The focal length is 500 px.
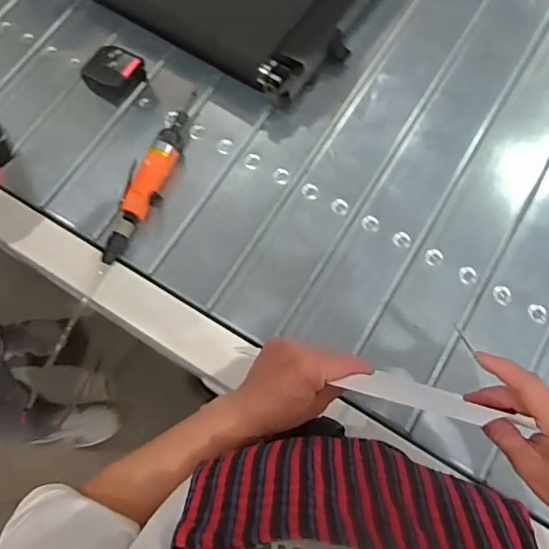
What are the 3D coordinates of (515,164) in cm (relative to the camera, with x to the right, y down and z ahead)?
(35.8, -16.4, 74.1)

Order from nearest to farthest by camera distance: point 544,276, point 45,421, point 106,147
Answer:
point 544,276 → point 106,147 → point 45,421

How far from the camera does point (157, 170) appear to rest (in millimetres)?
721

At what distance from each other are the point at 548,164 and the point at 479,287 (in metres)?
0.235

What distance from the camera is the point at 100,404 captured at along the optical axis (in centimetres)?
132.2

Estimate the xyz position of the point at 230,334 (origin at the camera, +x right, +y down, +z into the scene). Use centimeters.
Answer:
(-5.9, 8.0, 66.9)

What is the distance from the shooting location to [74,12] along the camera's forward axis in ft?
2.868

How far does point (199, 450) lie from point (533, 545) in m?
0.235

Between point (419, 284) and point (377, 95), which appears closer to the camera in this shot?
point (419, 284)

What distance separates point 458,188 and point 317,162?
0.690 feet

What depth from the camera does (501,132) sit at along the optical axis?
2.500ft

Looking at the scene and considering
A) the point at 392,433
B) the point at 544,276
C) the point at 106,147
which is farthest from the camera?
the point at 106,147

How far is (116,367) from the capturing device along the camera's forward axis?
1.375 metres

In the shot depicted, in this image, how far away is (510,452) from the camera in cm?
36.0

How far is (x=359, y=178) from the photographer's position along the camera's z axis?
736 mm

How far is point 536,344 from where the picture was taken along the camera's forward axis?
651mm

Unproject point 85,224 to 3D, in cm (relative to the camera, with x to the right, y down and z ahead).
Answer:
(-27.7, -7.4, 73.1)

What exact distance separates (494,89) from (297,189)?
0.368 metres

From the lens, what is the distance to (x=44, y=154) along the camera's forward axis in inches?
30.49

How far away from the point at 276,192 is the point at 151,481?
1.488 feet

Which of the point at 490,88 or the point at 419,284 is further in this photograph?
the point at 490,88

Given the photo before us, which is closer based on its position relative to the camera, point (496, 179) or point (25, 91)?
point (496, 179)

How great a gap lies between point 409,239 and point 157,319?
0.367 meters
